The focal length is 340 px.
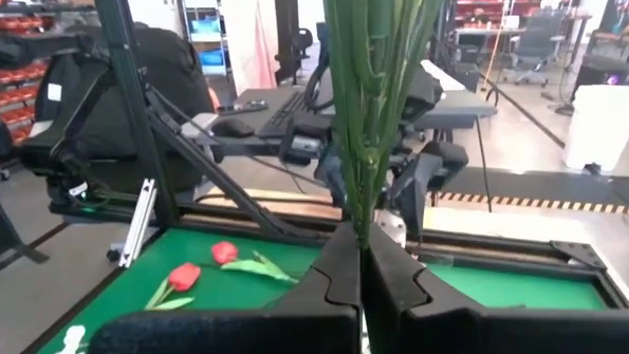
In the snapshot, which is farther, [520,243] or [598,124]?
[598,124]

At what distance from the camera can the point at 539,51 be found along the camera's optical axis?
4.216 m

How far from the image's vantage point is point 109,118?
151.5cm

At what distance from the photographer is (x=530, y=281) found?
1.666ft

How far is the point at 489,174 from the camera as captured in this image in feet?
9.239

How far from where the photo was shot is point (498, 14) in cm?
432.1

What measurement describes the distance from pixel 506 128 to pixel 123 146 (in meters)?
3.852

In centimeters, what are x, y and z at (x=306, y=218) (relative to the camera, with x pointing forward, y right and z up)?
(65.0, -1.5, -7.9)

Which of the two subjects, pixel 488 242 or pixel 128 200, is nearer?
pixel 488 242

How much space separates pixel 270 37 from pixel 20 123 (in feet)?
9.757

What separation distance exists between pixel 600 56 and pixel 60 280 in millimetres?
5387

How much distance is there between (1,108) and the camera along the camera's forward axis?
3101 mm

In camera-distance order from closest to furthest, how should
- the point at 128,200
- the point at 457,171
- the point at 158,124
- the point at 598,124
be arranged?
the point at 457,171 < the point at 158,124 < the point at 128,200 < the point at 598,124

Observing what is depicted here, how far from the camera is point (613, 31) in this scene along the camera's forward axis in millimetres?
3816

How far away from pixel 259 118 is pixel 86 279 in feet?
4.779

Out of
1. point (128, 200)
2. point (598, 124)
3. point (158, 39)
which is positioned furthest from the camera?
point (598, 124)

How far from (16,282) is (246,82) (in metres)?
3.104

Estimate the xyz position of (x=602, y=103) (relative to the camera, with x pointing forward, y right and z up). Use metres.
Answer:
(2.589, 2.256, 0.581)

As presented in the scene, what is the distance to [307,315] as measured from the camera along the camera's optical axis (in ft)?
0.112

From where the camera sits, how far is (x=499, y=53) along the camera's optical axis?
4443mm

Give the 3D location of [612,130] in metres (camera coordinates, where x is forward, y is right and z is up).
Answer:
(2.624, 2.378, 0.371)

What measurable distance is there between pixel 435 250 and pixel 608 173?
3140 millimetres

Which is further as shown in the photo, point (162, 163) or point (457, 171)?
point (162, 163)
